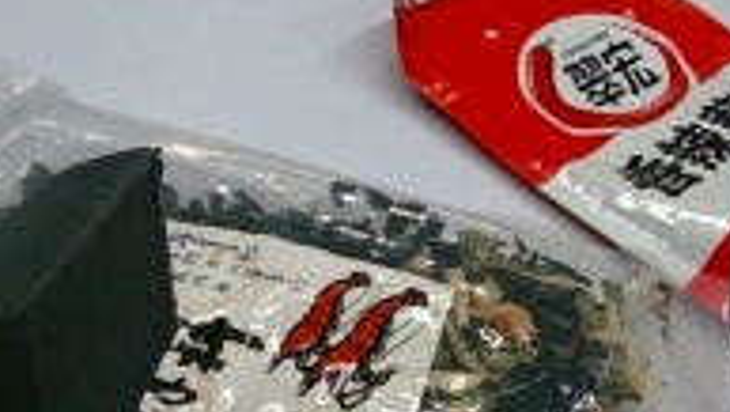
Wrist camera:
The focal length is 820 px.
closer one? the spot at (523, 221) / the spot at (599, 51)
The spot at (523, 221).

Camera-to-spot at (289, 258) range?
22.1 centimetres.

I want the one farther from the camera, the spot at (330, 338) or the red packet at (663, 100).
The red packet at (663, 100).

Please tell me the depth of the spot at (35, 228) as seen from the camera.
8.6 centimetres.

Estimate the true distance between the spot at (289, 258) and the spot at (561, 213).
10.2 centimetres.

